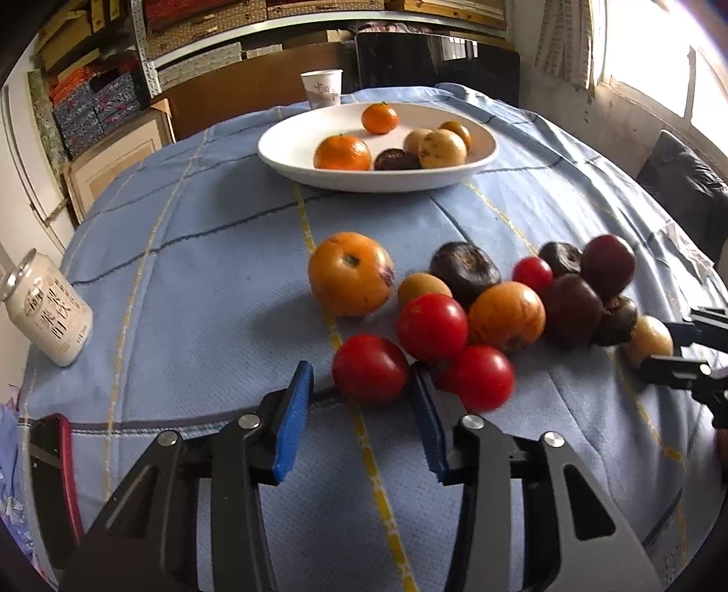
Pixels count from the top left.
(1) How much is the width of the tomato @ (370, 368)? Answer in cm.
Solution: Just about 3.1 centimeters.
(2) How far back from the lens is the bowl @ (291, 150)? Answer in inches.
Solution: 10.9 inches, roughly.
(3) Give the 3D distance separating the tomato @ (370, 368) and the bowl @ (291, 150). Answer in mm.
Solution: Around 270 millimeters.
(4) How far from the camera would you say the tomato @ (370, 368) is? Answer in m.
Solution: Depth: 0.105 meters.
